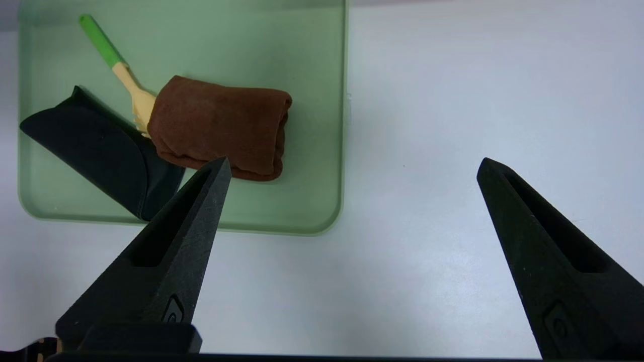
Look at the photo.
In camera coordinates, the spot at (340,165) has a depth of 32 centimetres.
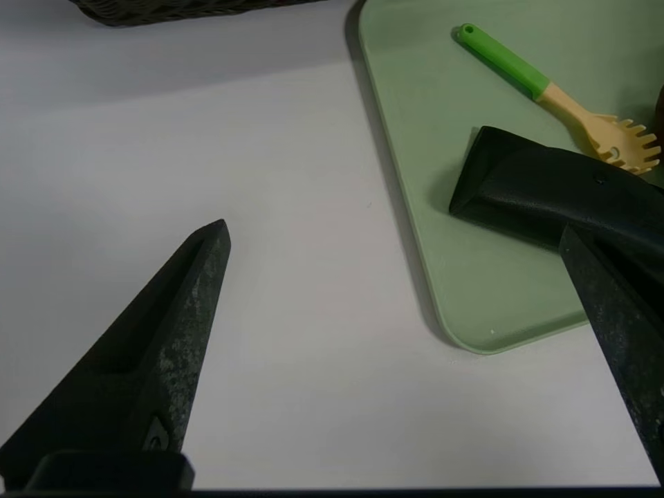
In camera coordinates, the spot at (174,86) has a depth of 30 centimetres.
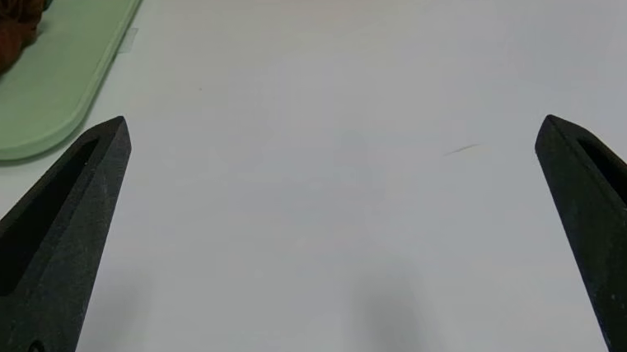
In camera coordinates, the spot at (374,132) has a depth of 28 centimetres.
